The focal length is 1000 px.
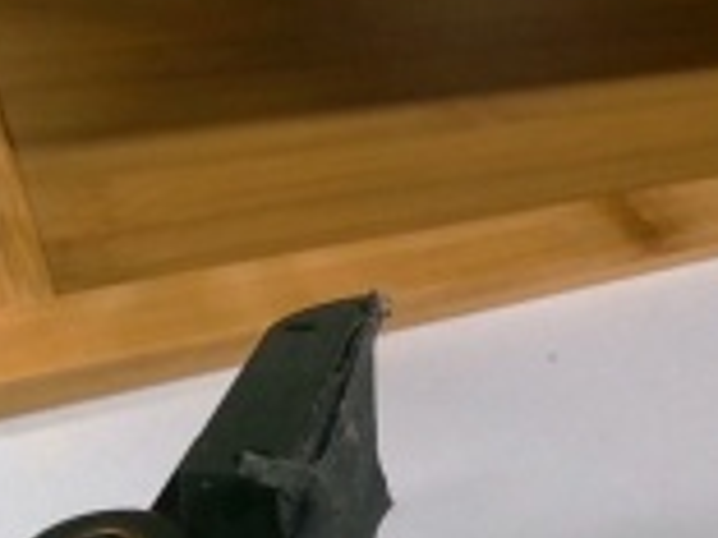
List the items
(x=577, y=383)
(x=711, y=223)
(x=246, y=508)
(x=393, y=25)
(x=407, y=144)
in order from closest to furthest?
1. (x=246, y=508)
2. (x=577, y=383)
3. (x=711, y=223)
4. (x=407, y=144)
5. (x=393, y=25)

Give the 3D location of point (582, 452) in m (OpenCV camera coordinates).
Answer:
(0.045, 0.037, 0.197)

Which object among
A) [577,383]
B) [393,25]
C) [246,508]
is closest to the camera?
[246,508]

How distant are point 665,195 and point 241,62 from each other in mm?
126

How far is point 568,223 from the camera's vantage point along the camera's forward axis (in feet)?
0.788

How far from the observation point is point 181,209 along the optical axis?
0.242 meters

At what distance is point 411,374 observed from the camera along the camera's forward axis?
211 millimetres

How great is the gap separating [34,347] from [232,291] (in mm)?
39

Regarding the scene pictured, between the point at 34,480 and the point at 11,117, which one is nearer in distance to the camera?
the point at 34,480

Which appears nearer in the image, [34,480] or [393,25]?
[34,480]

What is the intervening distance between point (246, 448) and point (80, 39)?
0.241 meters

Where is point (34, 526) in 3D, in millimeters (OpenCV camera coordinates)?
(-55, 44, 178)

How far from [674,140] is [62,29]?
0.580 feet

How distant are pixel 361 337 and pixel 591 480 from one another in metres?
0.108

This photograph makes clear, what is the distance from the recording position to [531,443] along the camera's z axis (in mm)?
198

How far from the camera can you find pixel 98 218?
0.237 m

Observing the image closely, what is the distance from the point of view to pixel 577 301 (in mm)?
233

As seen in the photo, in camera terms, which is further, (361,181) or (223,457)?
(361,181)

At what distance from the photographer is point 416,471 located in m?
0.191

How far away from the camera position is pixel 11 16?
0.303 metres

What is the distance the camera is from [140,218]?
0.238 m

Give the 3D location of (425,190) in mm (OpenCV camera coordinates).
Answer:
(18, -20, 256)

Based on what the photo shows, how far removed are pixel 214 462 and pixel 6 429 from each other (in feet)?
0.421
